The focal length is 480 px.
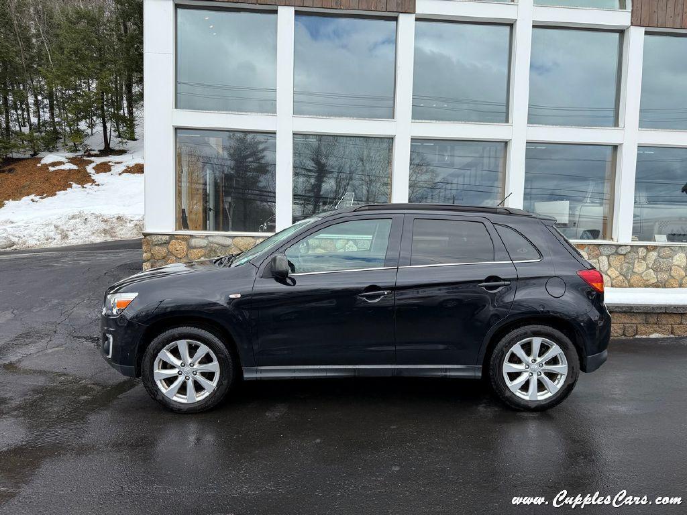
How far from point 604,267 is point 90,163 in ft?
90.7

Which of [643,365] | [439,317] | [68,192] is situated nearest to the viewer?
[439,317]

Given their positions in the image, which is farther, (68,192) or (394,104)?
(68,192)

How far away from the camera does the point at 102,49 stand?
3216cm

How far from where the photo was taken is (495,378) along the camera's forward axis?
4230 millimetres

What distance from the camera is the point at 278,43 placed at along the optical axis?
9195 millimetres

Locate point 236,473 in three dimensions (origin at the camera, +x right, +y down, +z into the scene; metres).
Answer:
(-0.71, 1.43, 3.20)

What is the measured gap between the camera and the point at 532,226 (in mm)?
4406

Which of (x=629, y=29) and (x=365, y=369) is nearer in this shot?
(x=365, y=369)

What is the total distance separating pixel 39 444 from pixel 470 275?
362 centimetres

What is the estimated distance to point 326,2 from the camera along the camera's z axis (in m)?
9.24

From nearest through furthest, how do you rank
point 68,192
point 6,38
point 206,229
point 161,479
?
point 161,479, point 206,229, point 68,192, point 6,38

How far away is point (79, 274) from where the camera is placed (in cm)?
1020

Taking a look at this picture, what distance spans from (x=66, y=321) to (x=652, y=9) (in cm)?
1193

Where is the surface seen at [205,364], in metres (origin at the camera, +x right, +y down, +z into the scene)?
(-1.18, 0.91, 4.14)

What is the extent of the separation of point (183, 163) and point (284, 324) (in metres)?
6.28

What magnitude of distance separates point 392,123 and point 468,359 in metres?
6.27

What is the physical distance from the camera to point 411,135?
9484mm

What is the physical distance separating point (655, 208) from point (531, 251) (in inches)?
293

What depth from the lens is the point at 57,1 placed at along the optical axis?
129 ft

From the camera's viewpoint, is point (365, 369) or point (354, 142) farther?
point (354, 142)

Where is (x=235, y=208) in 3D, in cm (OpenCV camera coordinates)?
(-211, -96, 945)

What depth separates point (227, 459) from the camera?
3375 mm
